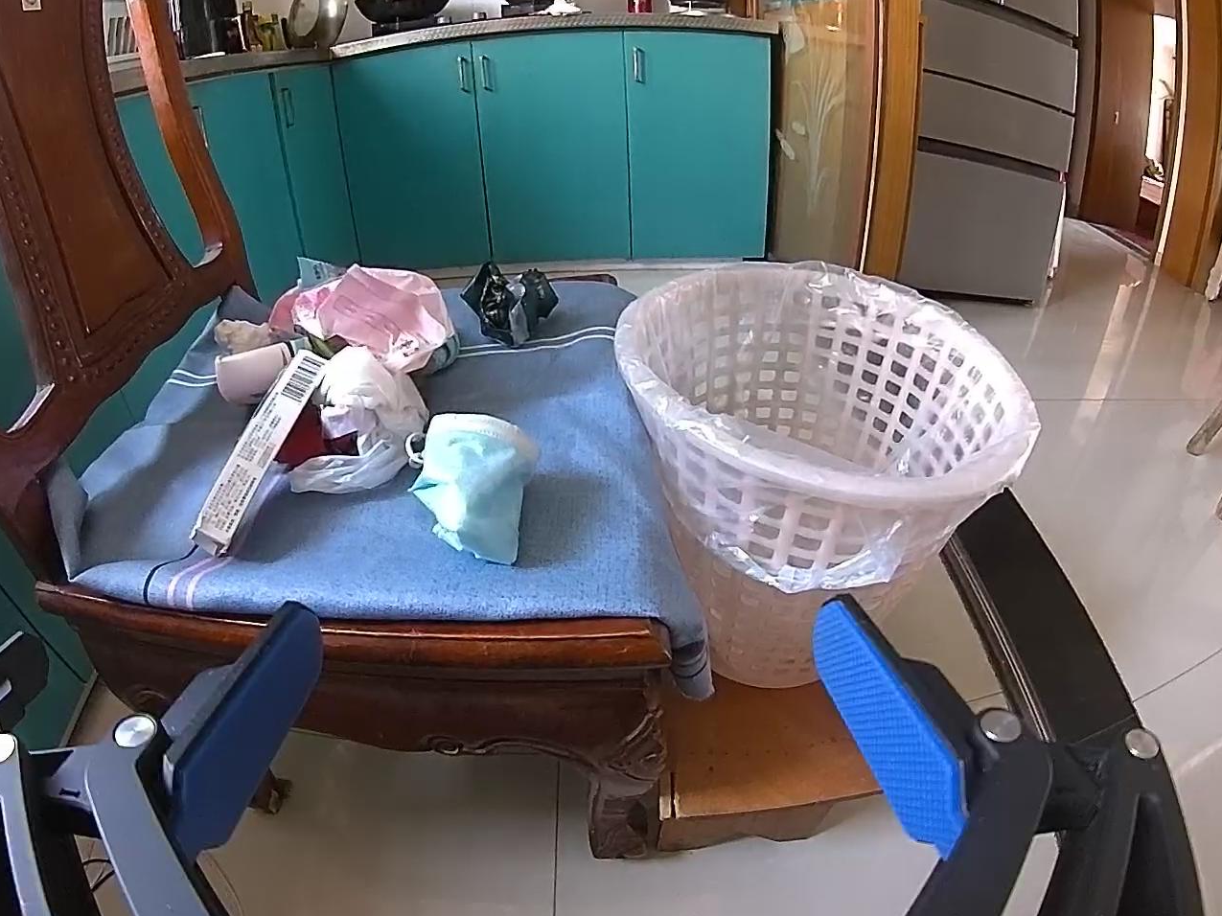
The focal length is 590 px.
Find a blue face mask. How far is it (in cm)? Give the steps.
Position in the image: (475, 465)
Opposite edges: (420, 473), (522, 495)
Size in pixels = √((522 − 420)² + (495 − 473)²) = 104 px
Actual size ≈ 4.9 cm
Distance from the camera = focal length × actual size / size in pixels = 590 × 4.9 / 104 = 27.8 cm
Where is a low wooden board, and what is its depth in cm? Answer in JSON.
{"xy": [763, 763], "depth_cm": 36.5}
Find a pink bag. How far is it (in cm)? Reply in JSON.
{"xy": [390, 313], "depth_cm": 34.2}
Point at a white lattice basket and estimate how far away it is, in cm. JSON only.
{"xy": [827, 417], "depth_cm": 49.0}
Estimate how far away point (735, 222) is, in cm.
163.1
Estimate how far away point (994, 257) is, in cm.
145.4
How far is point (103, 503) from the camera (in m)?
0.324
